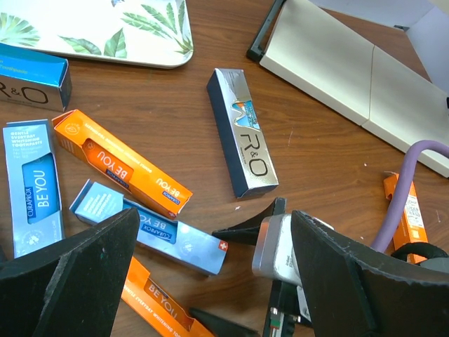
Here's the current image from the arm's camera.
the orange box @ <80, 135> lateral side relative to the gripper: left
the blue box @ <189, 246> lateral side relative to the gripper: left
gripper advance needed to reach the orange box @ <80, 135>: 0.143 meters
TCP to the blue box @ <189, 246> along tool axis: 0.054 meters
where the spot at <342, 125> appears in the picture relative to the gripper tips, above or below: above
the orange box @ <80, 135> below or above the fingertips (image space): above
